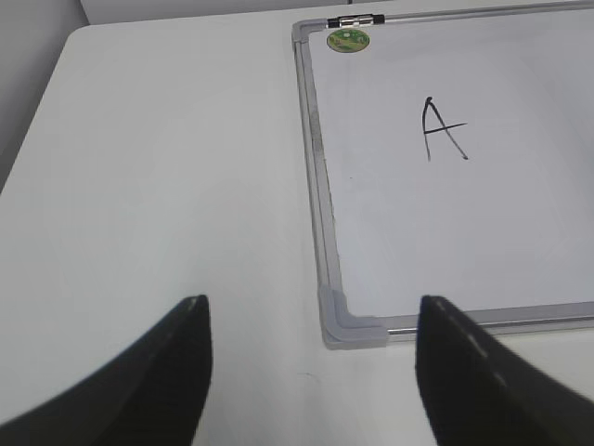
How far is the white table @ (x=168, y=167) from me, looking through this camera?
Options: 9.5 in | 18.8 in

18.8 in

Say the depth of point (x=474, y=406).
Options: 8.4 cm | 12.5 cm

8.4 cm

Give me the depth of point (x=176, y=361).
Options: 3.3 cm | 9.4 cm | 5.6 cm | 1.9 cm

9.4 cm

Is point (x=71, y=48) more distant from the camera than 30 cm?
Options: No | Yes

Yes

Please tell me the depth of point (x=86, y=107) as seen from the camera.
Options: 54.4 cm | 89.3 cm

54.4 cm

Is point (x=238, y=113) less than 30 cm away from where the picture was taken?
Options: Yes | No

No

